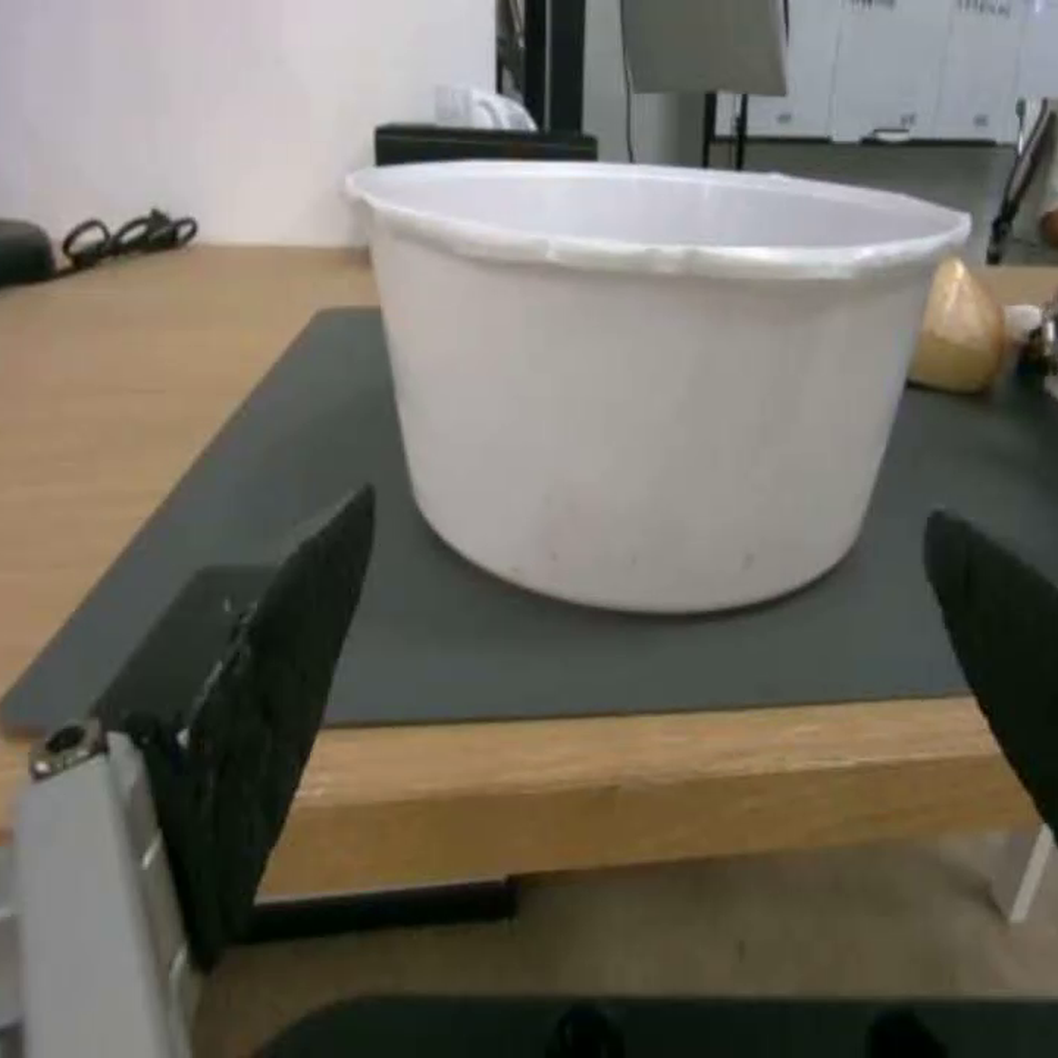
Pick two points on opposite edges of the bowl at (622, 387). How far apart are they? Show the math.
Real size ≈ 17.2 cm
Edge pixels: (391, 372), (897, 406)
Size in pixels = √((897 - 391)² + (406 - 372)²) = 507 px
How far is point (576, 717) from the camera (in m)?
0.21
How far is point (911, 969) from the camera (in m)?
1.10
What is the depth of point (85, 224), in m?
0.67
